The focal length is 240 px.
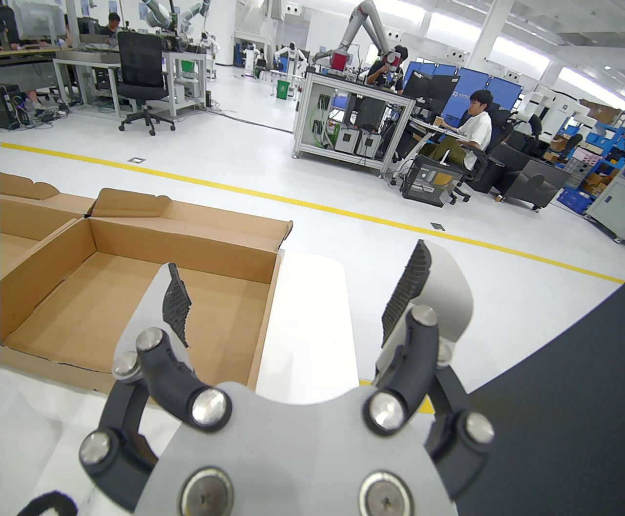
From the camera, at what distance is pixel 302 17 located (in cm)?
527.9

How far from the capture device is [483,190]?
11.198 feet

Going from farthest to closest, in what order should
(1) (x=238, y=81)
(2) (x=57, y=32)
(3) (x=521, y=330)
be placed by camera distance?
(1) (x=238, y=81) > (2) (x=57, y=32) > (3) (x=521, y=330)

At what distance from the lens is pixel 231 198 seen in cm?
200.4

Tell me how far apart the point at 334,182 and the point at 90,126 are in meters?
2.873

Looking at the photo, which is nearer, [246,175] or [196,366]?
[196,366]

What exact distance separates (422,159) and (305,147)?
4.501 ft

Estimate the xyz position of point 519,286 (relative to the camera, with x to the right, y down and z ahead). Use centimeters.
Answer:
(178.5, 29.5, 181.3)

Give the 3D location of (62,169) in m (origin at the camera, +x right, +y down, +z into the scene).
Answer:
(-1.975, -0.670, 1.858)

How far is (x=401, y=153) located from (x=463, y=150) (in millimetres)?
707

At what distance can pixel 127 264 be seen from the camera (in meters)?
0.388

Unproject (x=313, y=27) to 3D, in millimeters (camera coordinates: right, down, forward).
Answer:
(296, -5226, 5252)

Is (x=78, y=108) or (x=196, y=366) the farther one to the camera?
(x=78, y=108)

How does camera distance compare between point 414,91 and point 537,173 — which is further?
point 537,173

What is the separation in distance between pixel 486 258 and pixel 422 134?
5.285 feet

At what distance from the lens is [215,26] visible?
17.668 ft

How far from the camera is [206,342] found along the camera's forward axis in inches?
12.23

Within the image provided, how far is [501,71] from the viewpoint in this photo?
493.7cm

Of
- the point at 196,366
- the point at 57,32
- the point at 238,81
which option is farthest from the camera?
the point at 238,81

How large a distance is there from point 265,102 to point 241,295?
5.908 meters

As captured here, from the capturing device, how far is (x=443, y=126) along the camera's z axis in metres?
2.480

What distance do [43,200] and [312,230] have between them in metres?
1.490

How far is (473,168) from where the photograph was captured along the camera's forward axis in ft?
9.970
